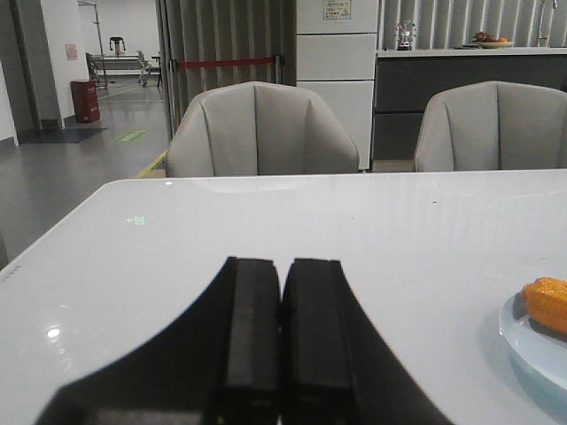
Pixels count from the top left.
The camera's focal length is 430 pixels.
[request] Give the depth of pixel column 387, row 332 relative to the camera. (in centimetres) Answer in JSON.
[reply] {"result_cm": 42.0}
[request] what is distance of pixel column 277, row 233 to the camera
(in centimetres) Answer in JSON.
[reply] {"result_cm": 64.5}
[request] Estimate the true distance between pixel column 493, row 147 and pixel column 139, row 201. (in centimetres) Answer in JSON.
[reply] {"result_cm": 86.2}
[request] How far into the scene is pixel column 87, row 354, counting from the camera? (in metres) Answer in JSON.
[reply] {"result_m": 0.399}
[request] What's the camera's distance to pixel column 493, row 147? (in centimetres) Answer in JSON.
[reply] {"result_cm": 110.5}
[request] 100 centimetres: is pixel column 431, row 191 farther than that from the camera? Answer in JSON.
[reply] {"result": false}
